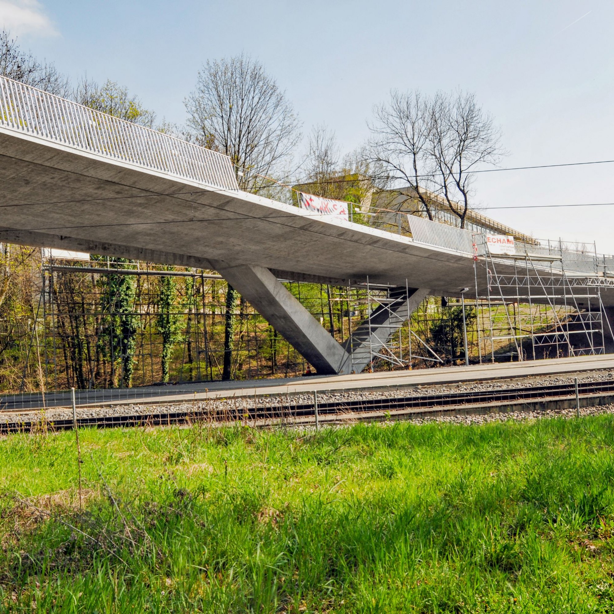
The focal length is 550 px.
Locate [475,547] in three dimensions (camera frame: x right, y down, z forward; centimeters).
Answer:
(114, 163, 375)

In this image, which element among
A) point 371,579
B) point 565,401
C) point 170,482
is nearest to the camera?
point 371,579

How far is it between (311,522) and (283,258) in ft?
58.2

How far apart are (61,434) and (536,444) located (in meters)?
7.50

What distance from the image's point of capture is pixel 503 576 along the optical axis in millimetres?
3373

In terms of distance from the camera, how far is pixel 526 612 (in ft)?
9.75

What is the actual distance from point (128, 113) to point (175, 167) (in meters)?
16.7

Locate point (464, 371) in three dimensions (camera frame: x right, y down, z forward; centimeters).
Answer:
(631, 260, 2222)

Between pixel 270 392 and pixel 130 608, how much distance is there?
13.4m

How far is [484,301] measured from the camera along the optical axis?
40.8m

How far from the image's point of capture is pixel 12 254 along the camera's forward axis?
25.3 m

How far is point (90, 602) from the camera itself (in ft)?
9.63

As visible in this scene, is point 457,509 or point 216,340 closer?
point 457,509

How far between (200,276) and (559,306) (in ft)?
95.8

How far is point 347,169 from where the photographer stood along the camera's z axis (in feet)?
123

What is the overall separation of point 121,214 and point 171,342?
1338cm

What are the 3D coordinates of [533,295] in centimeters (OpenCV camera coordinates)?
(1400, -73, 3431)

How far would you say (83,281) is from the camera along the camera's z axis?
28.2 metres

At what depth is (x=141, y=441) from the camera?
821cm

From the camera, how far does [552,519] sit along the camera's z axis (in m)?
4.35

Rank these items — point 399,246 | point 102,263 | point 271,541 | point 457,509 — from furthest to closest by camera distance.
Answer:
point 102,263
point 399,246
point 457,509
point 271,541

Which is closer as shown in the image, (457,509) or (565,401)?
(457,509)

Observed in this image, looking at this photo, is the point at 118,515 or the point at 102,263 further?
the point at 102,263
